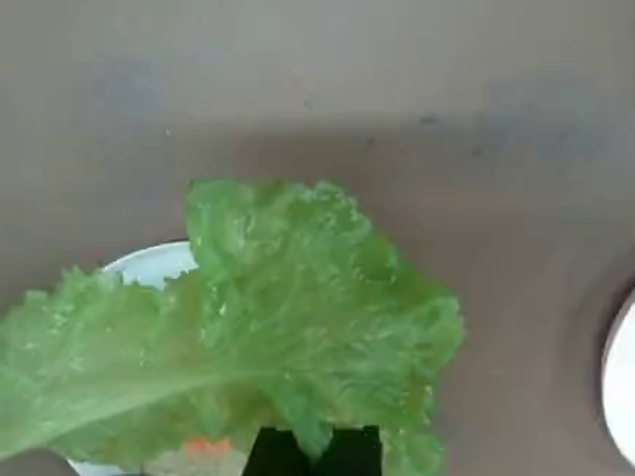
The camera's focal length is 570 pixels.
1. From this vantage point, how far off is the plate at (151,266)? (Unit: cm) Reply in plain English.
Maybe 30.8 centimeters.
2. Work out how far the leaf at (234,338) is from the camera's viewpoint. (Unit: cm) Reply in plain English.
That's 14.4 centimeters.
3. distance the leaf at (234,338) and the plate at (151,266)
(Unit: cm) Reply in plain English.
About 17.8 centimeters apart.
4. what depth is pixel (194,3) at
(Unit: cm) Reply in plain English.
That's 28.7 centimeters.
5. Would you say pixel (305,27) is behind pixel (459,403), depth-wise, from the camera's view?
No
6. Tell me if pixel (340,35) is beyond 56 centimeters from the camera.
No
